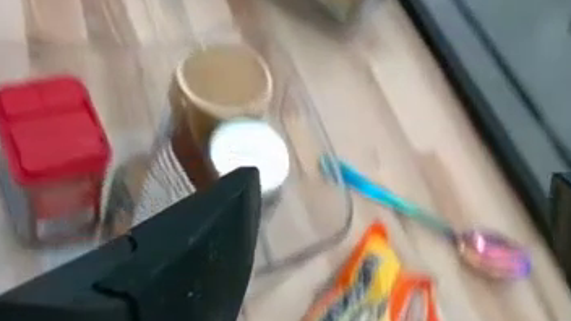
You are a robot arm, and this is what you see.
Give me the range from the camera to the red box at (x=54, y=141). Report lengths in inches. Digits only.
11
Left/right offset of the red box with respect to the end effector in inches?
7 left
